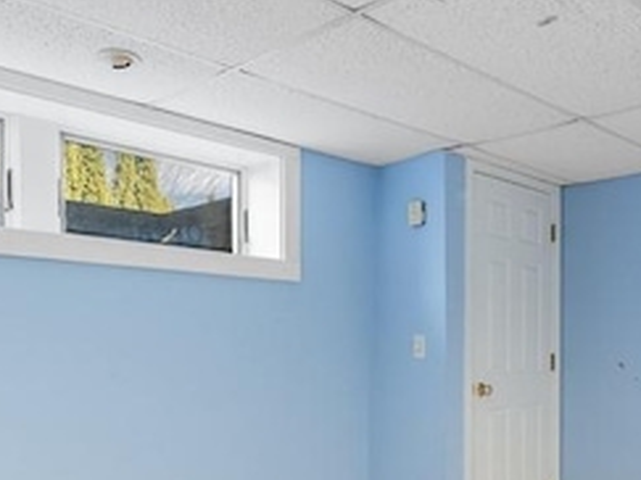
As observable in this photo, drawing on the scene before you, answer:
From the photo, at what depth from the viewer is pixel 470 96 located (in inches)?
110

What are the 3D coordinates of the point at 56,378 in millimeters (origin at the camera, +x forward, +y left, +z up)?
(2888, 969, -547)

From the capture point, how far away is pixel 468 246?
3676 mm

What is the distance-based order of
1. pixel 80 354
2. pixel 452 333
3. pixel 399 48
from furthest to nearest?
1. pixel 452 333
2. pixel 80 354
3. pixel 399 48

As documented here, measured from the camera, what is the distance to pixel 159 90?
2.99m

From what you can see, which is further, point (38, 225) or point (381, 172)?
point (381, 172)

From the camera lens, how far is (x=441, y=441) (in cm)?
344

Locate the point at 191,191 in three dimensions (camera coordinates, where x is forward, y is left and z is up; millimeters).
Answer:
(3597, 573, 209)

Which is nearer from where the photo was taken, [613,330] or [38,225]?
[38,225]

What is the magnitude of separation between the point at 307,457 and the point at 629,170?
92.0 inches

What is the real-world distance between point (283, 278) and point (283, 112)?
2.69 ft

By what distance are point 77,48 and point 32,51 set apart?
157 millimetres

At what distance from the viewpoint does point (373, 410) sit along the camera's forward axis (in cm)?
381

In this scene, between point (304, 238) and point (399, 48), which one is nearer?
point (399, 48)

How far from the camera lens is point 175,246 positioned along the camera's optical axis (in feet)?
10.9

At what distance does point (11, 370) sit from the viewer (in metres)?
2.79

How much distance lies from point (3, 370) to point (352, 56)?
1.68 m

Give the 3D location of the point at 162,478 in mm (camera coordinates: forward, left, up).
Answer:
(3080, 643, -1025)

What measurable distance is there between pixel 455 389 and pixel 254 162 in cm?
151

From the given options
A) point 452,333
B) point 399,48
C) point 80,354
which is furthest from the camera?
point 452,333

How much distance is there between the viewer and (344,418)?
12.2 ft

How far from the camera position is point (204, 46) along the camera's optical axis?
99.5 inches

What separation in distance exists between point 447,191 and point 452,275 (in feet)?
1.41
